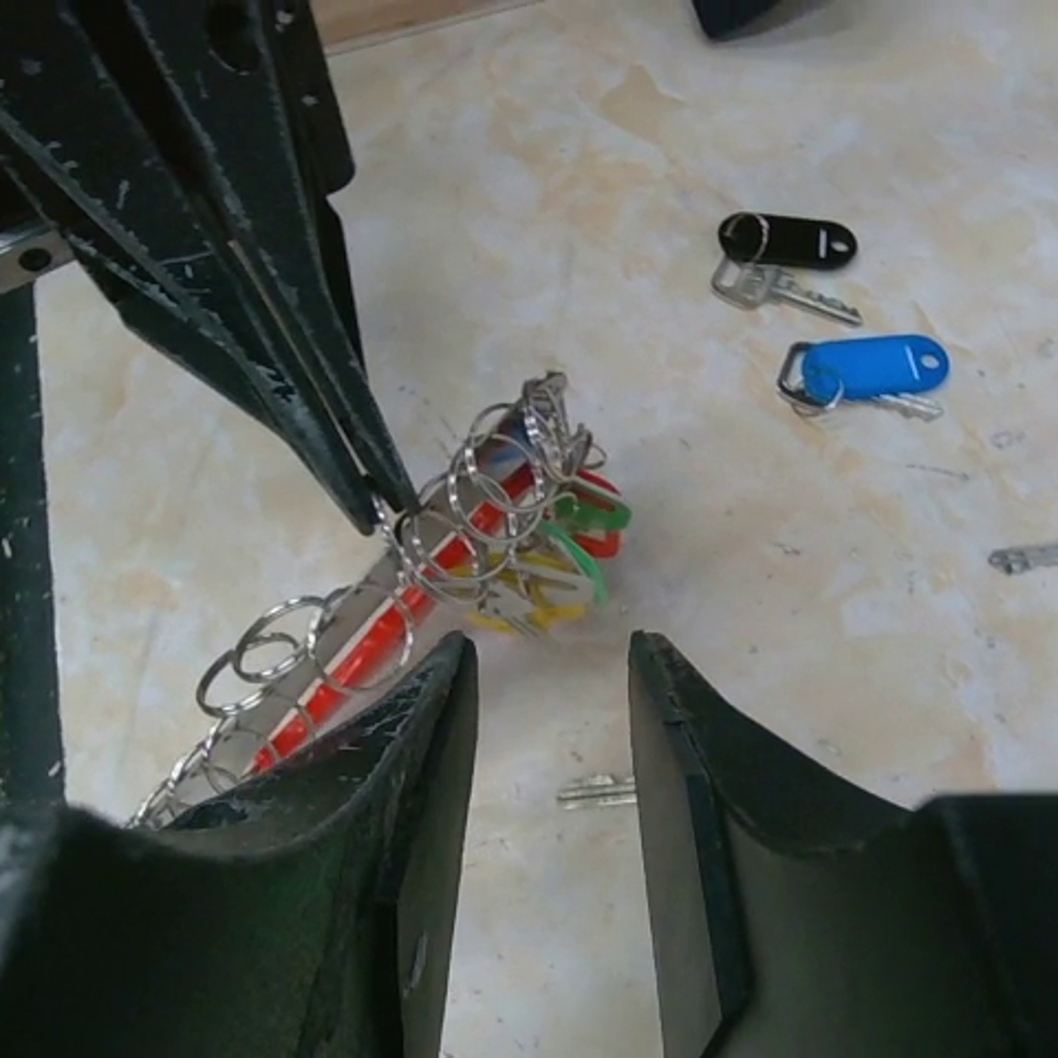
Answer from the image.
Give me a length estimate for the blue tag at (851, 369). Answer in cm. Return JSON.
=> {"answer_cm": 5}
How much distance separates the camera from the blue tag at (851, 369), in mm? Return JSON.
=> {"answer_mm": 282}
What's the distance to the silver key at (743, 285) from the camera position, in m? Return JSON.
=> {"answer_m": 0.30}
